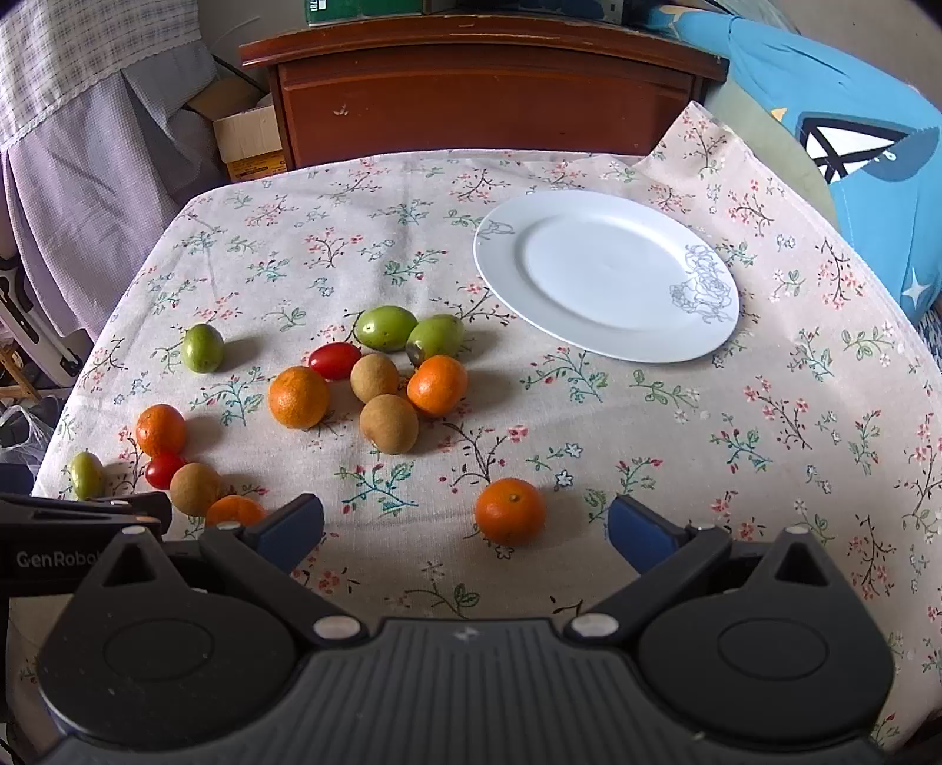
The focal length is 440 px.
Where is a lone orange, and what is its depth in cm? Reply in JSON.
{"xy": [510, 511], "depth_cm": 17.4}
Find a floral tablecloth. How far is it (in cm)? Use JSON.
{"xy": [765, 424], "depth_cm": 22.7}
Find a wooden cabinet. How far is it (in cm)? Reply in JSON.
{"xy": [482, 89], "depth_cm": 35.5}
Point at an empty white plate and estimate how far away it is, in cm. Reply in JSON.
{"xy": [606, 277], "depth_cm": 30.1}
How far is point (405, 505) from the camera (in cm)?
20.0
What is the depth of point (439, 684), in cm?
4.6
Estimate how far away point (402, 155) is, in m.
0.409
